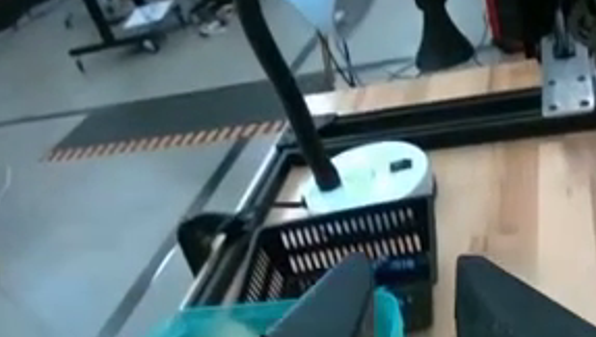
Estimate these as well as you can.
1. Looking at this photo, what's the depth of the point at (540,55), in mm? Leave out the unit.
749
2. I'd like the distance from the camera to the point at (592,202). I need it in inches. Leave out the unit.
21.4
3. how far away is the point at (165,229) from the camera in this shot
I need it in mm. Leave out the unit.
2468
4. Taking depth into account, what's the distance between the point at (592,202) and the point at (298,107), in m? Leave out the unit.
0.268
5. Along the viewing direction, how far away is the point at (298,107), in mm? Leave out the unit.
609
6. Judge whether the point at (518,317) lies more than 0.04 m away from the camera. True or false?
true
